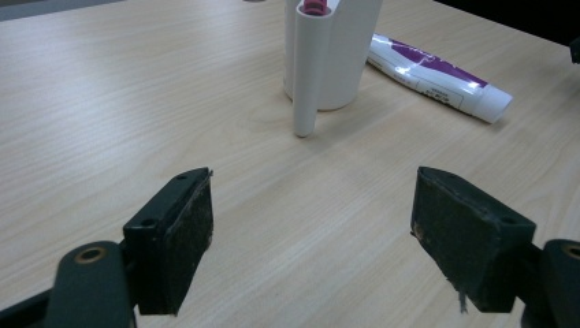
Check if pixel (374, 15) is closer to camera than pixel (437, 268). (Y/N)
N
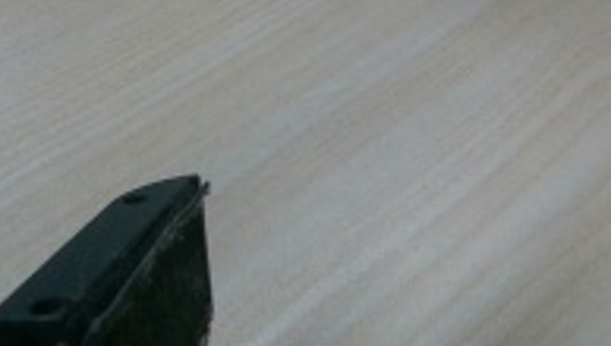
Check if pixel (411, 259) is closer to camera than pixel (609, 89). (Y/N)
Y
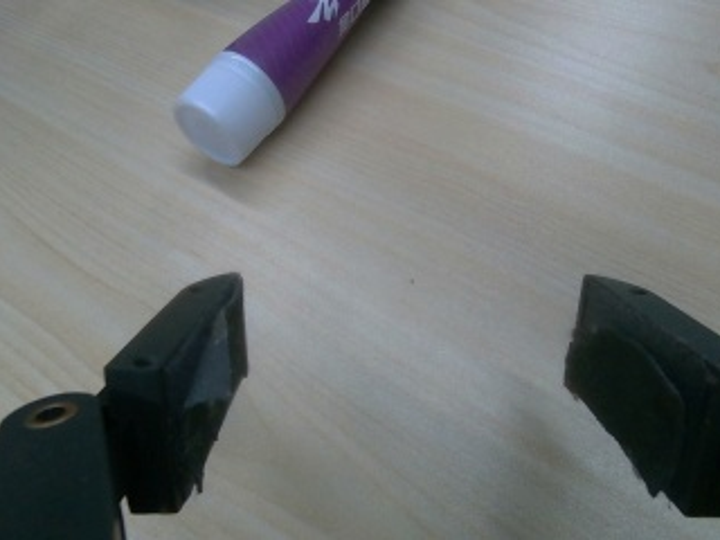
Check if pixel (298, 142) is closer to camera than pixel (712, 230). (Y/N)
N
